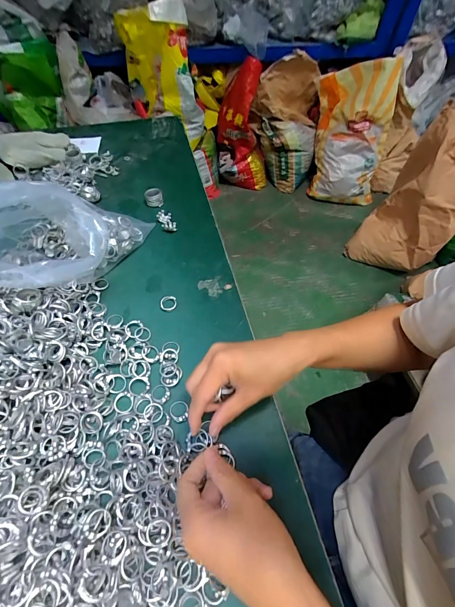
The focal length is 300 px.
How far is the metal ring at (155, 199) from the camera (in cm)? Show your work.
Edge pixels: (153, 187), (153, 208)
Real size: about 3.4 cm
Apparent size = 208 - 187 = 21 px
Depth = focal length * real size / apparent size = 300 * 3.4 / 21 = 48.6 cm
